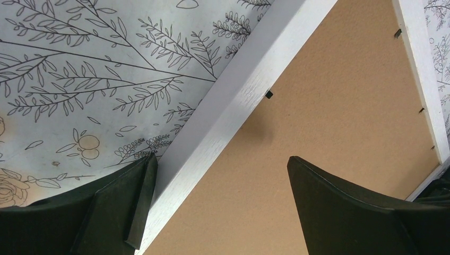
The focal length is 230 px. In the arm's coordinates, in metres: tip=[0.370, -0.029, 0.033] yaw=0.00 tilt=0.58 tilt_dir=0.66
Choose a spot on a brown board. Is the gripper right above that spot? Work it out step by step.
Brown board: at (339, 118)
Spot straight below the gripper: (219, 154)
Error right in the picture ~ 0.127 m
Error up in the picture ~ -0.005 m, ignoring height (the point only appears above the landing spot because of the viewpoint)
Picture right, in the arm's axes = (cos(yaw), sin(yaw)) = (cos(0.00), sin(0.00)) = (1.000, 0.000)
Picture up, in the arm's axes = (-sin(yaw), cos(yaw)) = (0.000, 1.000)
Move = error right * picture right + error up * picture up = 0.127 * (1.000, 0.000) + (-0.005) * (0.000, 1.000) = (0.127, -0.005) m
Goal = tip + move = (0.370, -0.029) + (0.127, -0.005) = (0.497, -0.034) m
Distance to move = sqrt(0.127**2 + (-0.005)**2) = 0.127 m
Lined up (within 0.02 m)? 0.127 >= 0.02, so no
